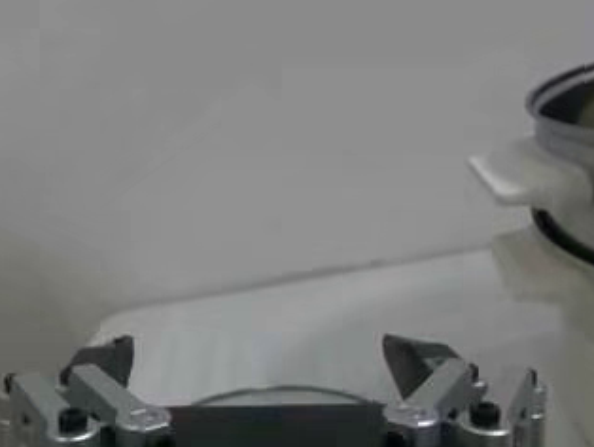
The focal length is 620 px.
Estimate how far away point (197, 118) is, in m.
0.70
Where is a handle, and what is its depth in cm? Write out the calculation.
Location: (530, 178)
Edge pixels: (475, 174), (585, 174)
Size in the image = 585 − 475 = 110 px
Actual size ≈ 5.9 cm
Distance from the camera = focal length × actual size ÷ size in the image = 620 × 5.9 ÷ 110 = 33.3 cm
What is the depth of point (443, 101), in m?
0.67
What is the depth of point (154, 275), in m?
0.76
